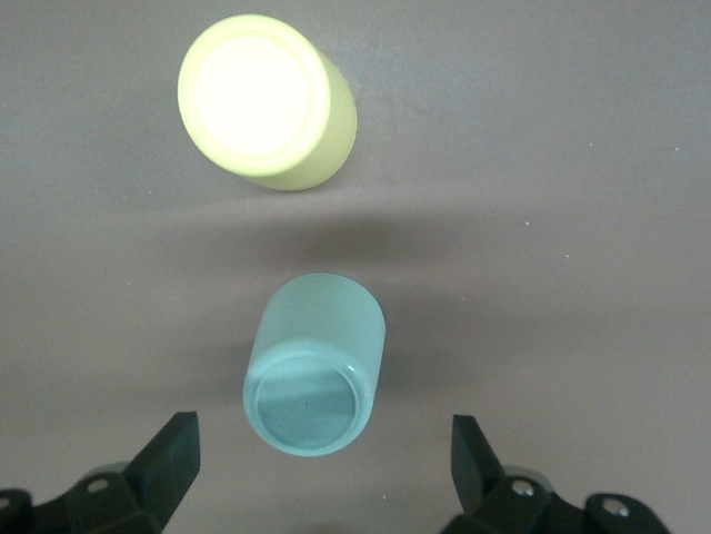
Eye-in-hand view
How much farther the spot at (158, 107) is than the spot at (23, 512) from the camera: 13.6 centimetres.
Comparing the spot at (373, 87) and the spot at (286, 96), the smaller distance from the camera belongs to the spot at (286, 96).
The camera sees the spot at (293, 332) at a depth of 19.0 centimetres.
